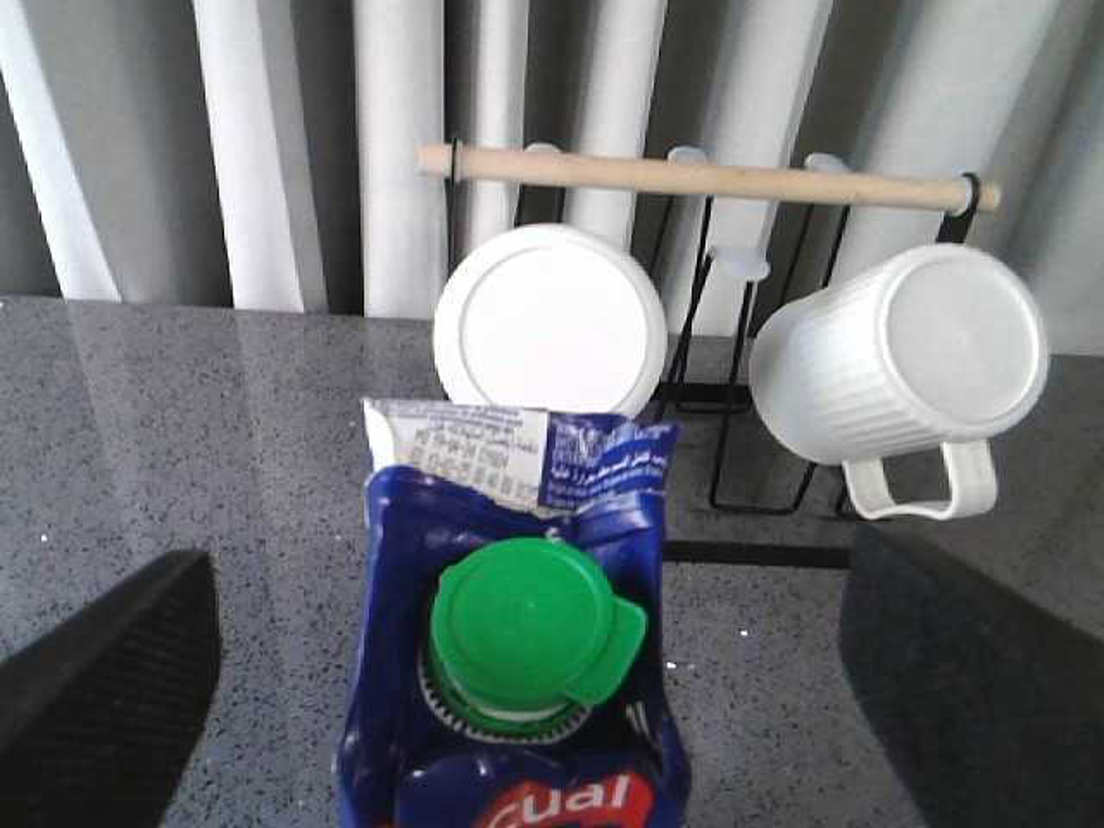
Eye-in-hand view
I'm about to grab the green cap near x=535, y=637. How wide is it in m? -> 0.034
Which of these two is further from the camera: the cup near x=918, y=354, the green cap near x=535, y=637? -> cup
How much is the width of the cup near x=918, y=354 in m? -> 0.111
